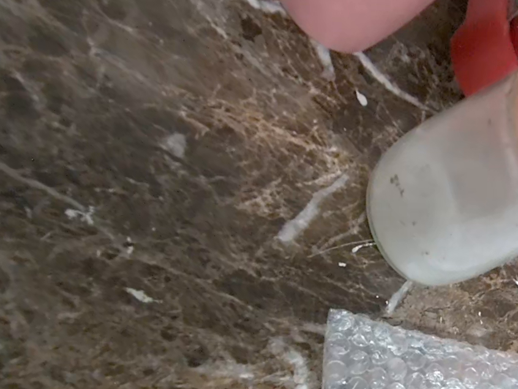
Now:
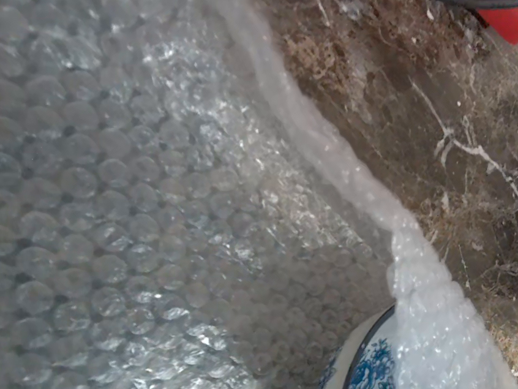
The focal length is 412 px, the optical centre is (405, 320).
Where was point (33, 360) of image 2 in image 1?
out of view
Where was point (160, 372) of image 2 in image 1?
out of view
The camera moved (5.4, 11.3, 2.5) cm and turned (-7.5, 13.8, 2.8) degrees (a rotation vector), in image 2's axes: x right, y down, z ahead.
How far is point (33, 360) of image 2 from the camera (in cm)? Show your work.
In image 1: out of view, so can't triangulate
Depth by eye ≈ 12.7 cm
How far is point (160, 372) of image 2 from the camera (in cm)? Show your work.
In image 1: out of view, so can't triangulate
Depth by eye ≈ 15.2 cm
